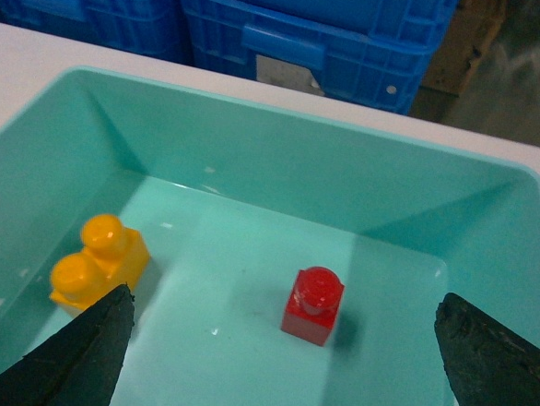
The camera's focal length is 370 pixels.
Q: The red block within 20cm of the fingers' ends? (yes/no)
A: Yes
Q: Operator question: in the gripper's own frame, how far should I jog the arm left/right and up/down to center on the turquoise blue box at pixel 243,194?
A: Left: 1.7cm and down: 6.8cm
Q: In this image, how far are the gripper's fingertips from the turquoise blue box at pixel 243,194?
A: 21.5cm
